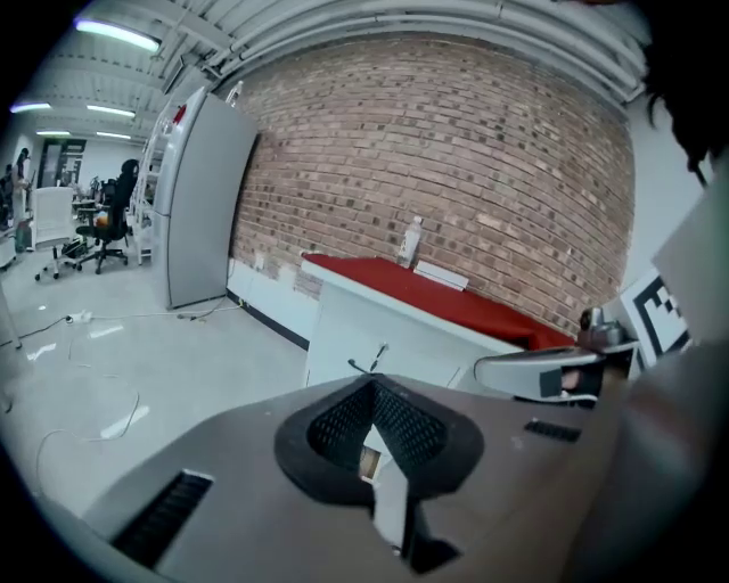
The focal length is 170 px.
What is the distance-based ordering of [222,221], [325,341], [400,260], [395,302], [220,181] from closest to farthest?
[395,302], [325,341], [400,260], [220,181], [222,221]

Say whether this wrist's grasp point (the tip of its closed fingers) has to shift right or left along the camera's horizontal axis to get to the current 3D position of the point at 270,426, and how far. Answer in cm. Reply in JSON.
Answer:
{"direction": "left", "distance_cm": 4.8}

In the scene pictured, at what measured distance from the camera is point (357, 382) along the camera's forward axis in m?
0.104

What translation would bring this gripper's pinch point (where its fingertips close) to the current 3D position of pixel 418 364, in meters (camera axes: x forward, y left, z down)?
(0.200, -0.092, 0.086)

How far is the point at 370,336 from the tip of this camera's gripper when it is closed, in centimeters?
22.2

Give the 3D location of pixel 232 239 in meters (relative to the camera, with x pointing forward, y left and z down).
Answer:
(1.236, 1.150, -0.457)

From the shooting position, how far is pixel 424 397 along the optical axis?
0.077 m

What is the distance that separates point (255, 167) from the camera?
1026 millimetres

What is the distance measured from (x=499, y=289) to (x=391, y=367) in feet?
2.372

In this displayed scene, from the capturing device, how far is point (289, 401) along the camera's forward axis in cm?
7.9

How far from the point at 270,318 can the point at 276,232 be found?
609mm

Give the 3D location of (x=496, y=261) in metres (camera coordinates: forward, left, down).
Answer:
(0.694, -0.609, -0.147)

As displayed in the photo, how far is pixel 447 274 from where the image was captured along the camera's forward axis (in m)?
0.641

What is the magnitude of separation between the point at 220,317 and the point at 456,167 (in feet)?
5.727

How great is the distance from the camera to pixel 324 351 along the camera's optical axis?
37.6cm

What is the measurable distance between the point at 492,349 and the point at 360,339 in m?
0.233

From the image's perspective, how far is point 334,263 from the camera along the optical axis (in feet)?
1.127

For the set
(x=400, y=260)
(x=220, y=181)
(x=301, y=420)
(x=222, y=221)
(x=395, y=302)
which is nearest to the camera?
(x=301, y=420)

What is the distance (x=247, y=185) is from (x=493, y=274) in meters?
1.768

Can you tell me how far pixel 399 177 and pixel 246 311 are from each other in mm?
1434

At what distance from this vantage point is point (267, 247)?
43.88 inches

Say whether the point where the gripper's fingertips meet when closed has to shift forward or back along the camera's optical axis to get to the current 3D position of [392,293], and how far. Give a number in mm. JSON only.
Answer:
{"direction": "forward", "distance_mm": 153}

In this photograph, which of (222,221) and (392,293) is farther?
(222,221)

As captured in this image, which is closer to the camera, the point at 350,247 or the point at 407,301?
the point at 407,301

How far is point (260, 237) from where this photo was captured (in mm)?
1120

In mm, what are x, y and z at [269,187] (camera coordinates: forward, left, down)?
(1014, 686, -746)

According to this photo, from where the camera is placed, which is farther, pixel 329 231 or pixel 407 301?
pixel 329 231
